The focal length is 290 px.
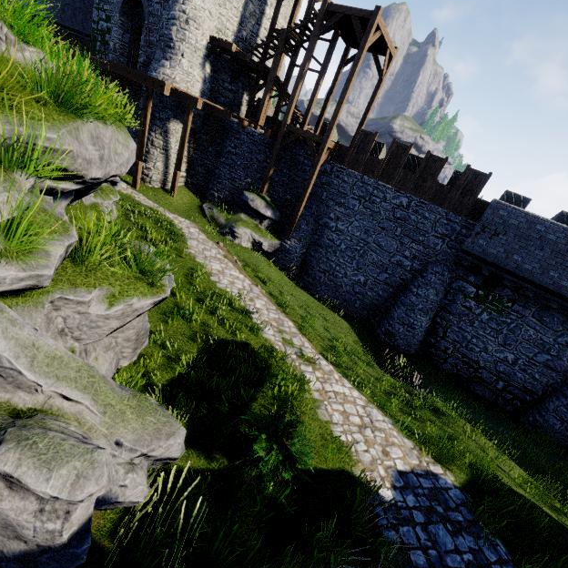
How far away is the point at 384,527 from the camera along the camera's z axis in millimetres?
5263

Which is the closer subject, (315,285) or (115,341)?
(115,341)

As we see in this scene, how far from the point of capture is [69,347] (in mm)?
4537

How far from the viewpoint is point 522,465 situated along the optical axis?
30.2ft

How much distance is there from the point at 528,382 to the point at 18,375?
19.2m

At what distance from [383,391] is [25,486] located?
385 inches

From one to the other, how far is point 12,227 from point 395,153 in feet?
54.4

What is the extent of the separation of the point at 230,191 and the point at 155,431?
18.2 m

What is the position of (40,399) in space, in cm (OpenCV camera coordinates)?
(-230, 109, 277)

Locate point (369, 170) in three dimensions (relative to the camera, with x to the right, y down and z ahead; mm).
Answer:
(4820, -6417, 16458)

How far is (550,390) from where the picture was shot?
14.0 m

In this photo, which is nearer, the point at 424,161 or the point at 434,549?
the point at 434,549

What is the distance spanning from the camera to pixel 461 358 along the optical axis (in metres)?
15.8

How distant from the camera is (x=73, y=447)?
2.41 metres

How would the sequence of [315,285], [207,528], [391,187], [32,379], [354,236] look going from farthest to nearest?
[315,285] → [354,236] → [391,187] → [207,528] → [32,379]

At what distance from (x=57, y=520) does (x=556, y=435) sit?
58.8ft

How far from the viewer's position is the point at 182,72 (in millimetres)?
17848

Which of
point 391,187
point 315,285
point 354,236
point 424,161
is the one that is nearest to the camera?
point 424,161

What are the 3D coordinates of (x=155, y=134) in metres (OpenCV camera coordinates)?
(-8.00, -9.31, 18.21)

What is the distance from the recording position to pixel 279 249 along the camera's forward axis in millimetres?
18916

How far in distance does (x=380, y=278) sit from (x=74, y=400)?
648 inches

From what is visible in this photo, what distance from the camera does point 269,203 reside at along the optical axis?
61.8 ft

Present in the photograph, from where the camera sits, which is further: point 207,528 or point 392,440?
point 392,440
